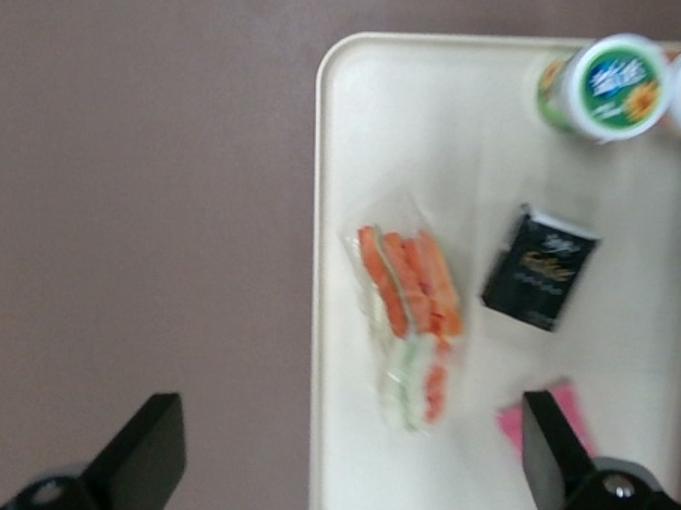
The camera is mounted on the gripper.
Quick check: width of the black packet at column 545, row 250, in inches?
2.0 in

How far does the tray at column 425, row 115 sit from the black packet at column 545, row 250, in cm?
11.8 cm

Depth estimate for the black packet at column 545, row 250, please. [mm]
371 mm

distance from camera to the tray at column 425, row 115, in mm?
386 mm

